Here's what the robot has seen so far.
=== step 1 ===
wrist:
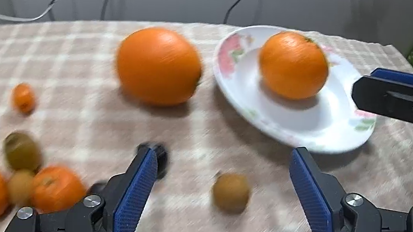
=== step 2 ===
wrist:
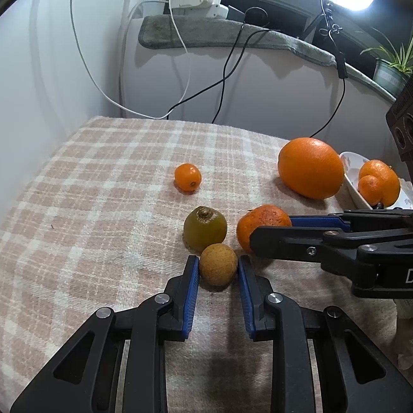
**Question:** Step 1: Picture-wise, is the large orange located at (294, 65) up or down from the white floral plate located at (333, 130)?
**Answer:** up

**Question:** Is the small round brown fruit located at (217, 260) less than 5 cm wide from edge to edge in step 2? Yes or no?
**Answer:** yes

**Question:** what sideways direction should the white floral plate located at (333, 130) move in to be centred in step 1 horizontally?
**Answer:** left

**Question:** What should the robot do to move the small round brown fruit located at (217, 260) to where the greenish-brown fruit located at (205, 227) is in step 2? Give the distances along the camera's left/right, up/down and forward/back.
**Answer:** 0.8 cm left, 1.8 cm up and 1.8 cm forward

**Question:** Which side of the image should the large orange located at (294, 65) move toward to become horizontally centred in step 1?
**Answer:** left

